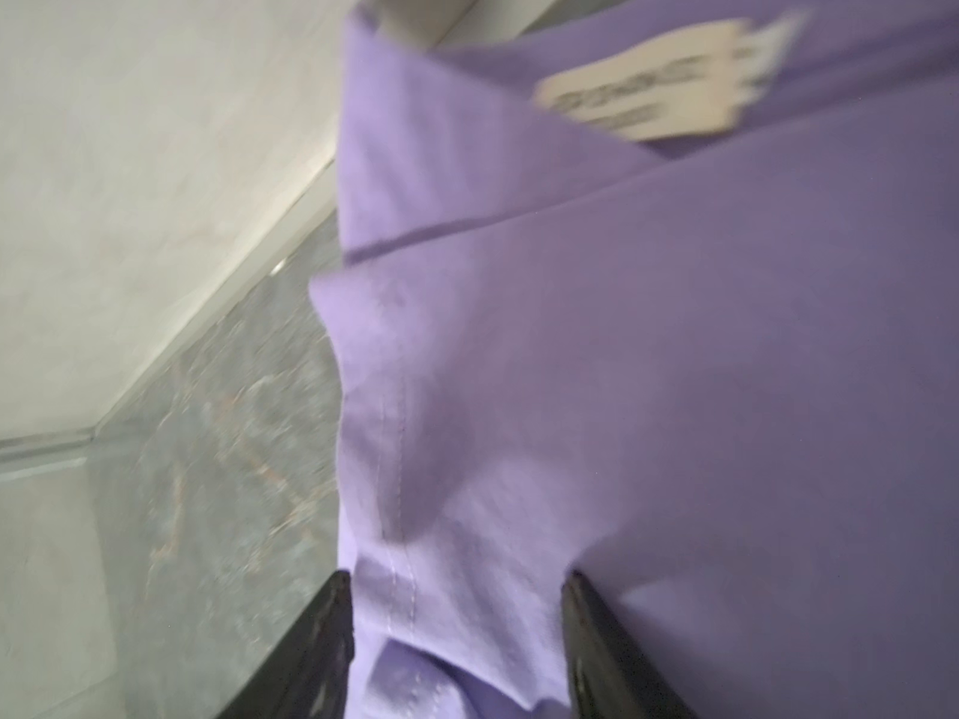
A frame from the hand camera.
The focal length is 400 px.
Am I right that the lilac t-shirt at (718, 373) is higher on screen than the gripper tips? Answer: Yes.
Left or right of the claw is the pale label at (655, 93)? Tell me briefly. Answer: Right, no doubt.
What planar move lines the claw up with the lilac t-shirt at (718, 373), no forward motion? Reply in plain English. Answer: 50 millimeters right and 51 millimeters up in the gripper's own frame.
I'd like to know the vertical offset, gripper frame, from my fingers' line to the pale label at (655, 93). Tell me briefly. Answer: Roughly 96 millimeters up.
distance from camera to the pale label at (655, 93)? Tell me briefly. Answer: 83 millimeters from the camera.
